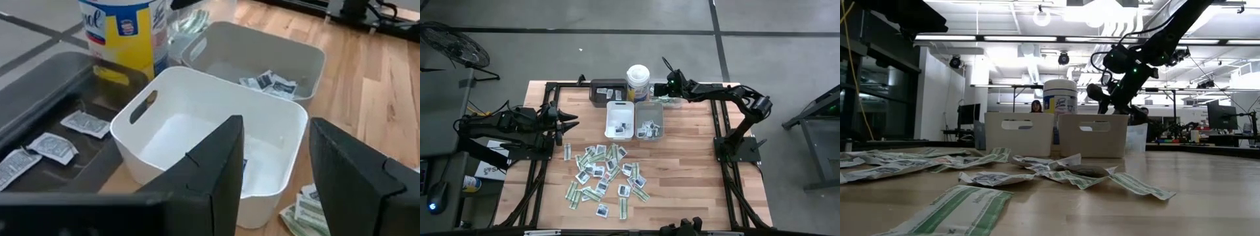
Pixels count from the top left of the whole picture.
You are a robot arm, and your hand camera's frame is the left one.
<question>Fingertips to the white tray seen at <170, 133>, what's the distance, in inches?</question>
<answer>13.2</answer>
